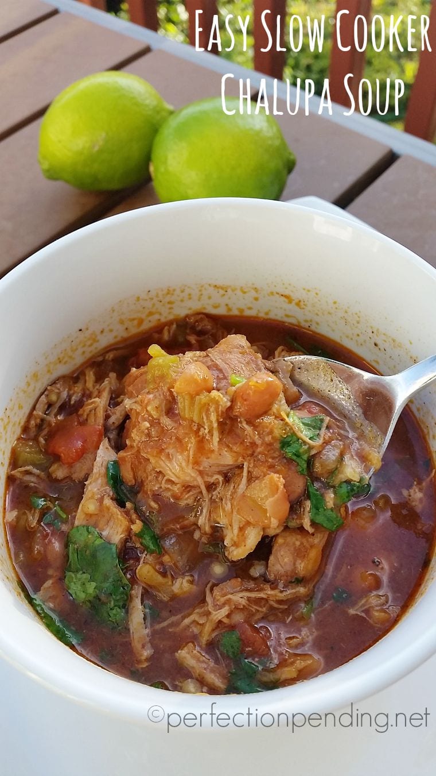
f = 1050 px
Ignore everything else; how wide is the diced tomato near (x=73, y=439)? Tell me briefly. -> roughly 0.5 inches
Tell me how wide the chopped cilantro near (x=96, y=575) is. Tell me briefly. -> Probably around 0.6 inches.
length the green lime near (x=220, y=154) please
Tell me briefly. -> around 2.0 inches
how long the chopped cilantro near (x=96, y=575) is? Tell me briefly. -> 1.2 inches, roughly.
